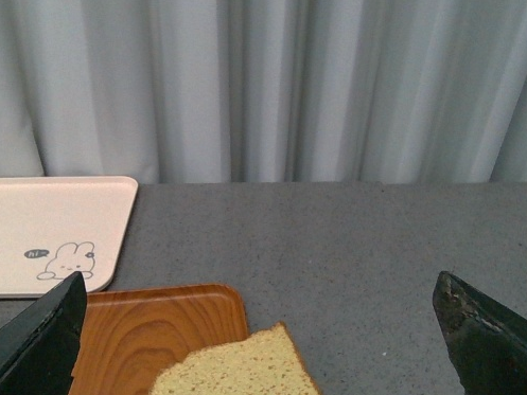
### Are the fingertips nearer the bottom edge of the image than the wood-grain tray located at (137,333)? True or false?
False.

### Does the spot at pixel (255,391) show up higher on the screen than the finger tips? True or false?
False.

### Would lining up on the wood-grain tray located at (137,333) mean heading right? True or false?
false

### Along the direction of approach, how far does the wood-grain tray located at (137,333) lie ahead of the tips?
Something like 9.1in.

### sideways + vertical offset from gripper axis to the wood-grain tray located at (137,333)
It's 3.6in left and 11.2in down in the gripper's frame.

